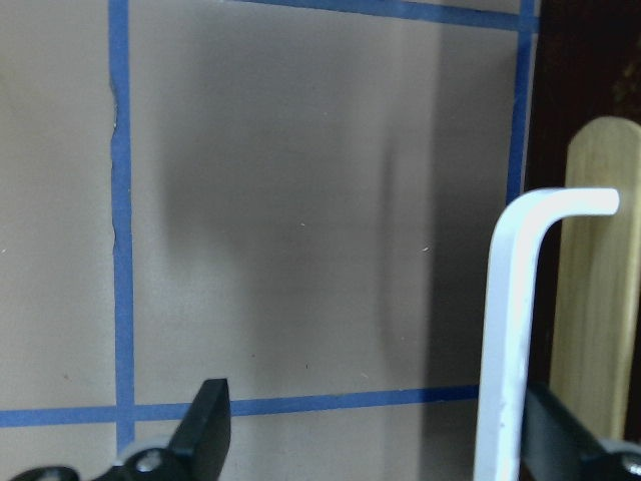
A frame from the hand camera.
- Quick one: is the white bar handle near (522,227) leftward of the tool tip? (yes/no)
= No
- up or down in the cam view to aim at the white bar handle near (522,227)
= up
